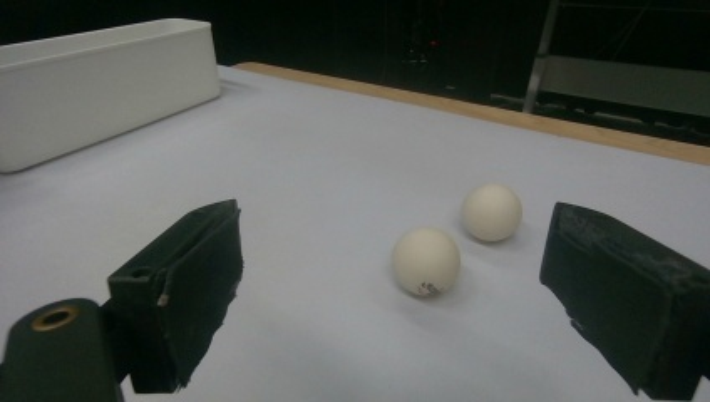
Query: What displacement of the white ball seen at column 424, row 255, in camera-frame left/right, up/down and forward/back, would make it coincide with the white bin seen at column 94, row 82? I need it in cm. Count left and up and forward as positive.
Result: 30.8, 15.2, 17.0
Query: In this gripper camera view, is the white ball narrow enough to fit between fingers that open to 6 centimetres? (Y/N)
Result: Y
